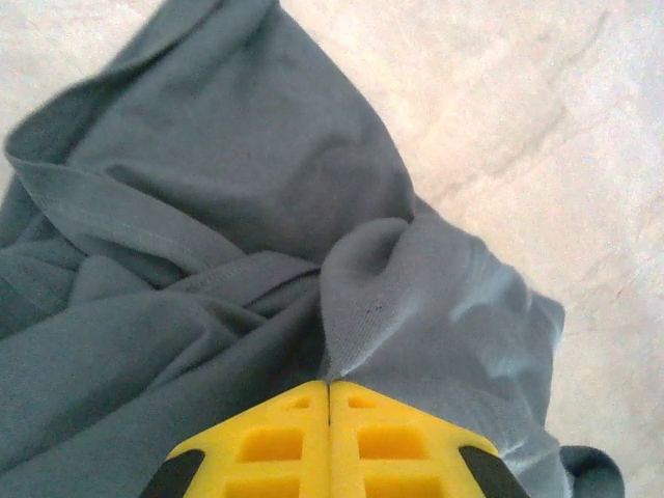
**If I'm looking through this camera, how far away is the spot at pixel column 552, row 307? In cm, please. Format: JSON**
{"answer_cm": 27.6}

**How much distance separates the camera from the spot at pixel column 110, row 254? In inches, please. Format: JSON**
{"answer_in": 7.0}

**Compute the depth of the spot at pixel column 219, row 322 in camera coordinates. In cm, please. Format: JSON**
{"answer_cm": 17.9}

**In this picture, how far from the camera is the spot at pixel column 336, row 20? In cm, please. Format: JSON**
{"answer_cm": 23.7}

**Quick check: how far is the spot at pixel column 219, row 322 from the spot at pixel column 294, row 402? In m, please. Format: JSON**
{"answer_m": 0.106}

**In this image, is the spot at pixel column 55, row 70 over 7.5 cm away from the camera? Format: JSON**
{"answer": true}

